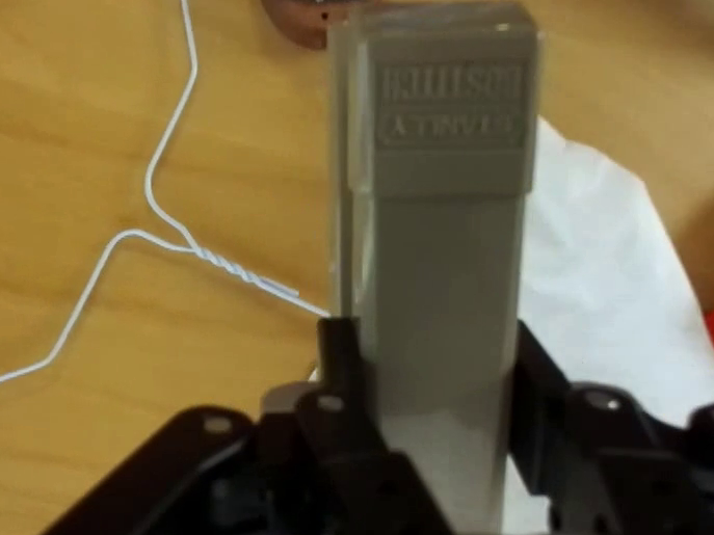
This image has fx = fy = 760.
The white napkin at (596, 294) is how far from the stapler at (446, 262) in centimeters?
around 15 centimetres
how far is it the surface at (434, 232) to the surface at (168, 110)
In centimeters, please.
around 16 centimetres
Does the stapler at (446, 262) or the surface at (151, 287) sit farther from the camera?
the surface at (151, 287)
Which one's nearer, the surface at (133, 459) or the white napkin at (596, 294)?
the surface at (133, 459)
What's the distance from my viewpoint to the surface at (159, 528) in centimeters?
around 10 centimetres
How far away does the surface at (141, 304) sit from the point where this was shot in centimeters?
around 26 centimetres
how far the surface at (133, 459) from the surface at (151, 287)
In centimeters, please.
around 16 centimetres
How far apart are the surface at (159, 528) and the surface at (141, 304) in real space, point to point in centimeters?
around 17 centimetres
